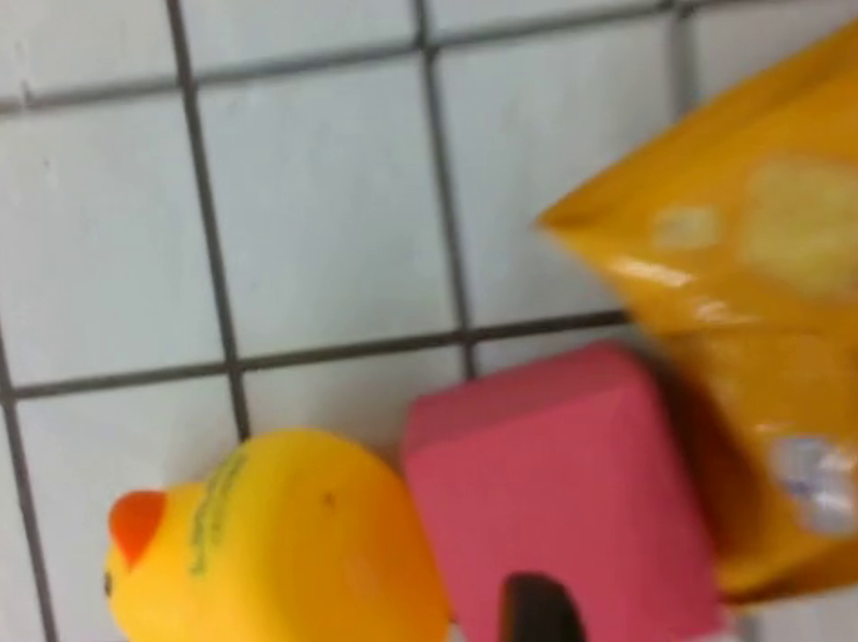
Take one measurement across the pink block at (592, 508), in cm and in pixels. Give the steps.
Real span: about 3.7 cm
Opposite edges: (437, 559), (690, 477)
Apparent span = sqrt((690 - 437)^2 + (559 - 477)^2) = 266 px
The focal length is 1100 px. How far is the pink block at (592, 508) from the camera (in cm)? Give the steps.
Depth = focal length * real span / apparent span = 1100 * 3.7 / 266 = 15.3 cm
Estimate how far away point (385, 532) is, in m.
0.164
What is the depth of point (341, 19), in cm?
17.9
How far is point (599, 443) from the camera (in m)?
0.153
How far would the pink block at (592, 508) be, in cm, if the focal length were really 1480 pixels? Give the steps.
Depth = focal length * real span / apparent span = 1480 * 3.7 / 266 = 20.6 cm
